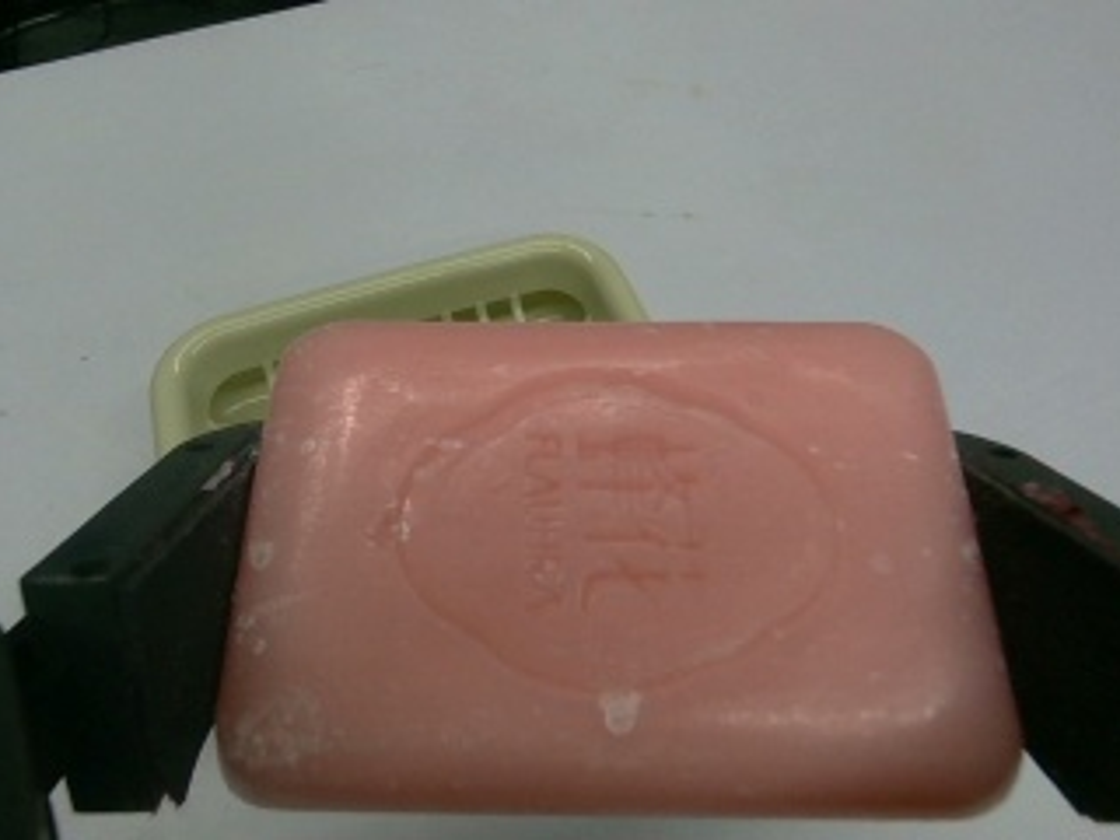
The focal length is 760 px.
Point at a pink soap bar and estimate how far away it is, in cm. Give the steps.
Location: (610, 600)
Opposite edges: (240, 566), (982, 571)
Apparent size = √((982 − 240)² + (571 − 566)²) = 742 px
True size ≈ 7.5 cm
Depth = focal length × true size / apparent size = 760 × 7.5 / 742 = 7.7 cm
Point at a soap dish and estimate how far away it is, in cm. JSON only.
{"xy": [540, 278], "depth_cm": 20.7}
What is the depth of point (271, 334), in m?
0.194
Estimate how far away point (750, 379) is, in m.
0.081
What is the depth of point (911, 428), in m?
0.080
